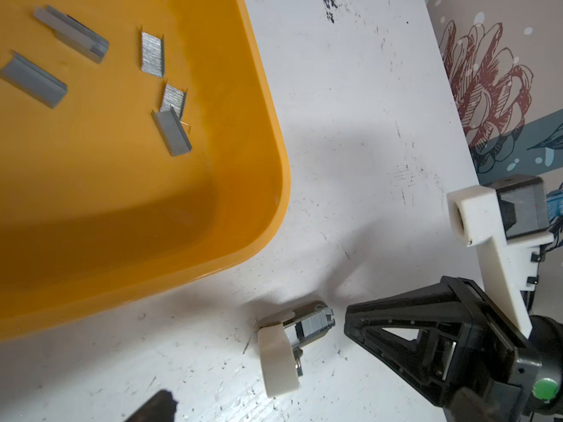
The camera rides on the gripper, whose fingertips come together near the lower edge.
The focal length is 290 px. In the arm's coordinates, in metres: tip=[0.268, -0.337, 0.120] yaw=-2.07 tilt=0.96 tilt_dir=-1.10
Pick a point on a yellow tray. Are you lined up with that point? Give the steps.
Yellow tray: at (60, 220)
Where the gripper would land if it went straight down: (197, 370)
Error right in the image ≈ -0.075 m
Error up in the image ≈ 0.072 m
Image right, in the arm's axes = (cos(yaw), sin(yaw)) = (cos(-2.07), sin(-2.07)) = (-0.479, -0.878)
Image up, in the arm's axes = (-sin(yaw), cos(yaw)) = (0.878, -0.479)
Move = error right × image right + error up × image up = -0.075 × (-0.479, -0.878) + 0.072 × (0.878, -0.479) = (0.099, 0.031) m
New position = tip + move = (0.268, -0.337) + (0.099, 0.031) = (0.367, -0.306) m
Length of the move = √(0.099² + 0.031²) = 0.104 m
Lined up (within 0.02 m)? 0.104 ≥ 0.02, so no
